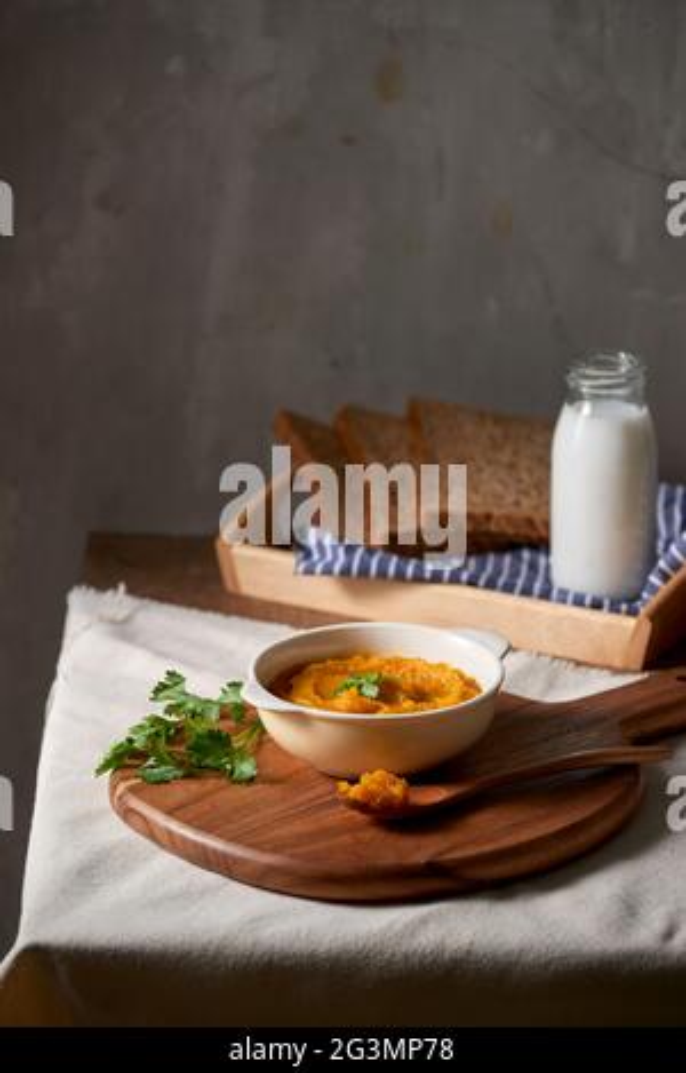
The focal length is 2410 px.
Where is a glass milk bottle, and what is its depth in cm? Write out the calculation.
Position in the image: (604, 479)
Endpoints: (602, 595), (607, 355)
Size in the image = √((607 − 602)² + (595 − 355)²) = 240 px
Real size ≈ 14.6 cm
Depth = focal length × real size ÷ size in the image = 2410 × 14.6 ÷ 240 = 146.6 cm
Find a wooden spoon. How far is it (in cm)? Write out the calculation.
Position in the image: (508, 779)
Endpoints: (344, 804), (668, 749)
Size in the image = √((668 − 344)² + (804 − 749)²) = 329 px
Real size ≈ 16.2 cm
Depth = focal length × real size ÷ size in the image = 2410 × 16.2 ÷ 329 = 118.7 cm
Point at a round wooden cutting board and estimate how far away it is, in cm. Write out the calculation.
Position in the image: (371, 852)
Endpoints: (129, 824), (636, 806)
Size in the image = √((636 − 129)² + (824 − 806)²) = 507 px
Real size ≈ 24.6 cm
Depth = focal length × real size ÷ size in the image = 2410 × 24.6 ÷ 507 = 116.9 cm
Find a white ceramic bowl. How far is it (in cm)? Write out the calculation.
Position in the image: (371, 728)
Endpoints: (250, 703), (499, 687)
Size in the image = √((499 − 250)² + (703 − 687)²) = 250 px
Real size ≈ 12.4 cm
Depth = focal length × real size ÷ size in the image = 2410 × 12.4 ÷ 250 = 119.5 cm
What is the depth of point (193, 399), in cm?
168.7
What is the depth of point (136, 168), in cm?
162.5
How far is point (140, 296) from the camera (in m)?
1.657
